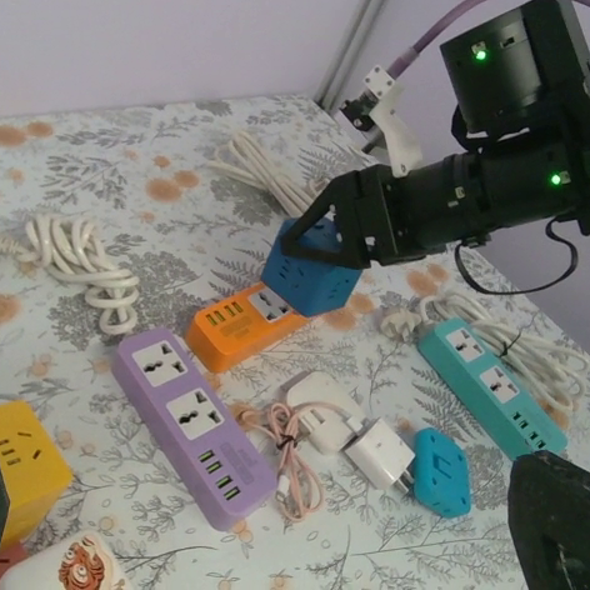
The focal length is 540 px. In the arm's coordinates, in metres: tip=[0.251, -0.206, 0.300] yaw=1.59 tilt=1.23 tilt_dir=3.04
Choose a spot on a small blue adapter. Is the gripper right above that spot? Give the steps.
Small blue adapter: at (441, 470)
Where the gripper would land: below the image
Error right in the image ≈ 0.259 m
Error up in the image ≈ 0.164 m
Image right, in the arm's axes = (cos(yaw), sin(yaw)) = (cos(1.59), sin(1.59)) = (-0.019, 1.000)
Image up, in the arm's axes = (-sin(yaw), cos(yaw)) = (-1.000, -0.019)
Move = error right × image right + error up × image up = 0.259 × (-0.019, 1.000) + 0.164 × (-1.000, -0.019) = (-0.169, 0.256) m
Goal = tip + move = (0.251, -0.206) + (-0.169, 0.256) = (0.082, 0.050) m
Distance to move = √((-0.169)² + 0.256²) = 0.307 m
Lined up (within 0.02 m)? 0.307 ≥ 0.02, so no
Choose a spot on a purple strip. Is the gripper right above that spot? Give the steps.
Purple strip: at (193, 423)
Where the gripper would land: below the image
Error right in the image ≈ 0.044 m
Error up in the image ≈ 0.166 m
Image right, in the arm's axes = (cos(yaw), sin(yaw)) = (cos(1.59), sin(1.59)) = (-0.019, 1.000)
Image up, in the arm's axes = (-sin(yaw), cos(yaw)) = (-1.000, -0.019)
Move = error right × image right + error up × image up = 0.044 × (-0.019, 1.000) + 0.166 × (-1.000, -0.019) = (-0.167, 0.041) m
Goal = tip + move = (0.251, -0.206) + (-0.167, 0.041) = (0.084, -0.165) m
Distance to move = √((-0.167)² + 0.041²) = 0.172 m
Lined up (within 0.02 m)? 0.172 ≥ 0.02, so no
